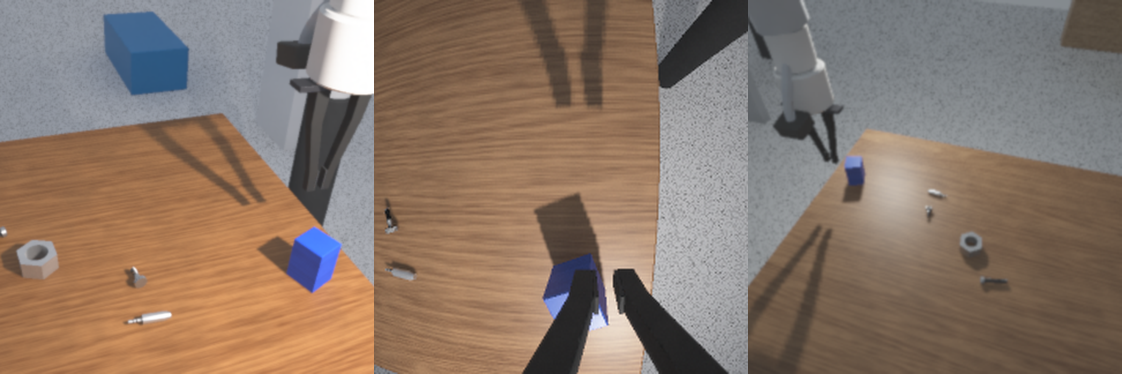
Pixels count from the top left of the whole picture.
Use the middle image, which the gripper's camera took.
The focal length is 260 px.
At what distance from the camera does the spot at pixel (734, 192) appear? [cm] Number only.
87.6

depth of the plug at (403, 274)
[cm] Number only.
22.7

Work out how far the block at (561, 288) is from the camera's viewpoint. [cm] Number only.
16.8

